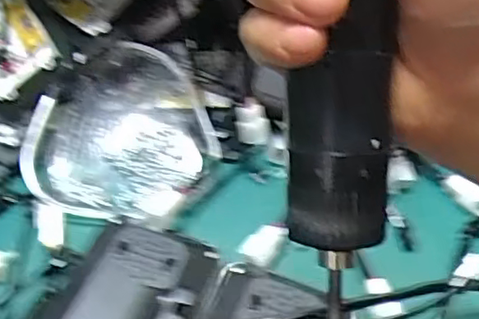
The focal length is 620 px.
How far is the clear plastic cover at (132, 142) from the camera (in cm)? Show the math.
Edges: (20, 149), (221, 149)
True size ~ 15.9 cm
Size in pixels = 221 - 20 = 201 px
Depth = focal length * true size / size in pixels = 620 * 15.9 / 201 = 49.0 cm
